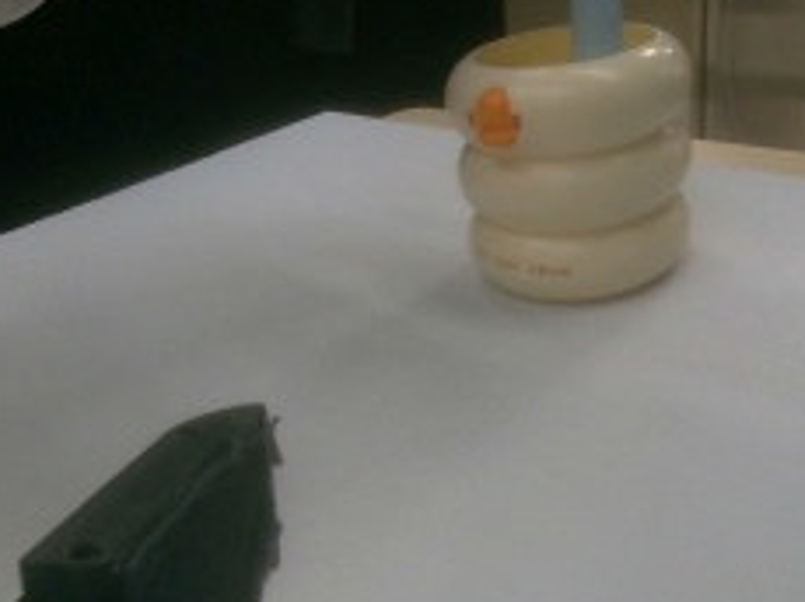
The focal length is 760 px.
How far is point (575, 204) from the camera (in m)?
0.307
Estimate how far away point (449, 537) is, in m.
0.232
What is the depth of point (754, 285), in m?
0.332
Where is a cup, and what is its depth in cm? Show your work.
Pixel: (575, 155)
Edges: (459, 168), (686, 159)
Size in pixels = √((686 − 459)² + (168 − 159)²) = 227 px
Physical size ≈ 9.5 cm
Distance = focal length × physical size / size in pixels = 760 × 9.5 / 227 = 31.8 cm
